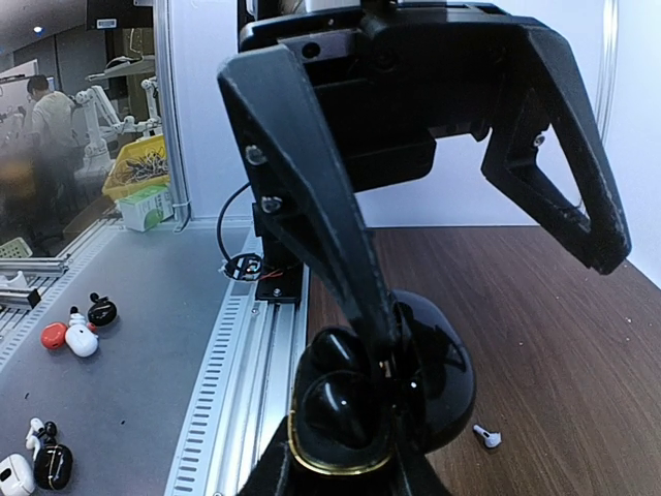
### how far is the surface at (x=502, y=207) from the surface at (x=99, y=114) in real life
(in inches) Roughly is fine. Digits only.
53

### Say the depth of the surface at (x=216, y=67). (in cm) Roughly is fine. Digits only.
62

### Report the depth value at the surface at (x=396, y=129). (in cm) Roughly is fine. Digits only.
12

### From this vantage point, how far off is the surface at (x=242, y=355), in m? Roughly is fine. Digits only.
0.41

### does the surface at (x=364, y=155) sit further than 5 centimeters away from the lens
yes

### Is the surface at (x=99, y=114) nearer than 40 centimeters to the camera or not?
no

